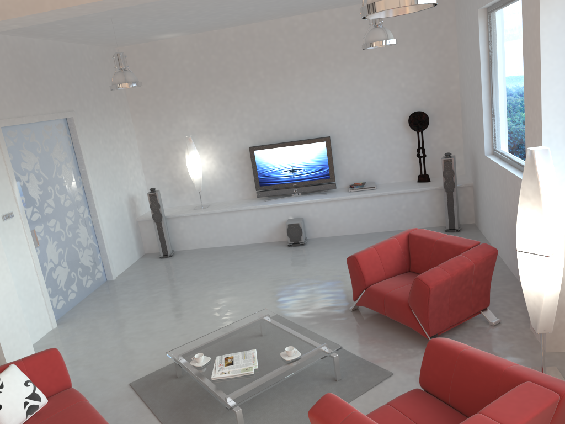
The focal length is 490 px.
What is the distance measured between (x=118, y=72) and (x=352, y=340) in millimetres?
4031

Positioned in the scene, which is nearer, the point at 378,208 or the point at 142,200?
the point at 378,208

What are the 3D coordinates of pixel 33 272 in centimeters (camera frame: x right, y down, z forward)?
(-295, 72, 580)

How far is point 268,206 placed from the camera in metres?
7.95

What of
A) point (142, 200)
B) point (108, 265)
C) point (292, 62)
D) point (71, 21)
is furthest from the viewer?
point (142, 200)

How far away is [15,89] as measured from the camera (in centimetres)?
581

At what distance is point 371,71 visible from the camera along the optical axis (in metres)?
7.77

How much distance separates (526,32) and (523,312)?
8.52 feet

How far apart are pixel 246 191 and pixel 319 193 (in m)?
1.33

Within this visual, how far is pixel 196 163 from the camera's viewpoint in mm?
8257

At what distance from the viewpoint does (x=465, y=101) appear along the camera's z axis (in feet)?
24.0

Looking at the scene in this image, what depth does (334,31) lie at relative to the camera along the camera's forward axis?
770 cm

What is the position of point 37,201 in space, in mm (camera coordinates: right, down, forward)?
(-3068, -135, 6121)

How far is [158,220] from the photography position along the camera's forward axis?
26.3 ft

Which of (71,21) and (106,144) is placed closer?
(71,21)

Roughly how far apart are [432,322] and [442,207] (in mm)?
3621

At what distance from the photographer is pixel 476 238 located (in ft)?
22.6

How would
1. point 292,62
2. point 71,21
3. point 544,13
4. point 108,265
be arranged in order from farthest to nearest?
1. point 292,62
2. point 108,265
3. point 71,21
4. point 544,13

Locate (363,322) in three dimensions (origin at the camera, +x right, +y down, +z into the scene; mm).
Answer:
(836, 1131, 5026)

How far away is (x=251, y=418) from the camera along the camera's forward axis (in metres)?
3.78

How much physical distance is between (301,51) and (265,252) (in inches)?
129

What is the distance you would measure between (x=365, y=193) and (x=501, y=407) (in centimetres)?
541

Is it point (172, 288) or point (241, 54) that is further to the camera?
point (241, 54)
